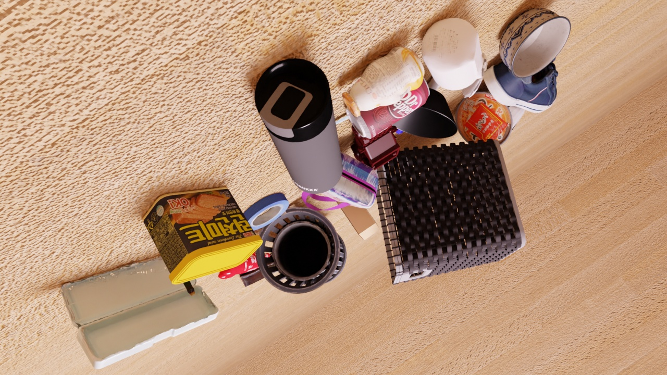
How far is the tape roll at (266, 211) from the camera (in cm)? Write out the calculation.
Edge pixels: (248, 222), (286, 197)
Real size: about 8.2 cm
Size in the image = sqrt((286 - 248)^2 + (222 - 197)^2) = 45 px
Focal length: about 480 px
Depth = focal length * real size / size in the image = 480 * 8.2 / 45 = 87.5 cm
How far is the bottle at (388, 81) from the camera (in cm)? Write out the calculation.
Edge pixels: (346, 108), (419, 59)
Real size: about 11.7 cm
Size in the image = sqrt((419 - 346)^2 + (108 - 59)^2) = 88 px
Depth = focal length * real size / size in the image = 480 * 11.7 / 88 = 63.8 cm
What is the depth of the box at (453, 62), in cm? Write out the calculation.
Edge pixels: (464, 20), (464, 97)
Real size: about 11.3 cm
Size in the image = 97 - 20 = 77 px
Depth = focal length * real size / size in the image = 480 * 11.3 / 77 = 70.4 cm
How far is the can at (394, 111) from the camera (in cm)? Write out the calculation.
Edge pixels: (352, 124), (429, 95)
Real size: about 12.1 cm
Size in the image = sqrt((429 - 352)^2 + (124 - 95)^2) = 82 px
Depth = focal length * real size / size in the image = 480 * 12.1 / 82 = 70.8 cm
